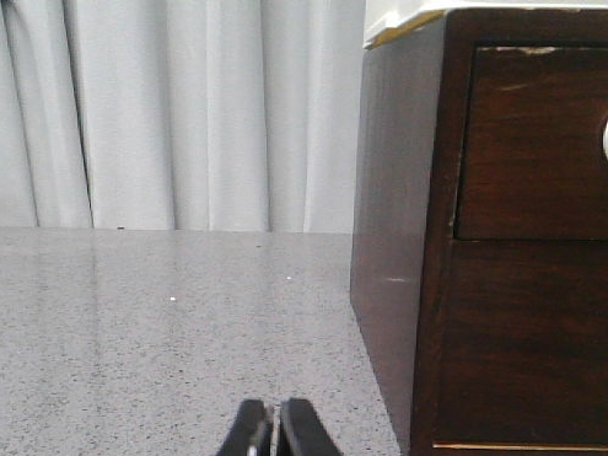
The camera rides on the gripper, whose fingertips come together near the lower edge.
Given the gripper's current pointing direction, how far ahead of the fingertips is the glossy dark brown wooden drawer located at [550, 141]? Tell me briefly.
157 mm ahead.
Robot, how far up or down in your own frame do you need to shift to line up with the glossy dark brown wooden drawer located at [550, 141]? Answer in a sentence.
Jog 33 mm up.
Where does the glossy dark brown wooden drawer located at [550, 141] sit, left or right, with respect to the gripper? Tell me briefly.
Going by the photo, right.
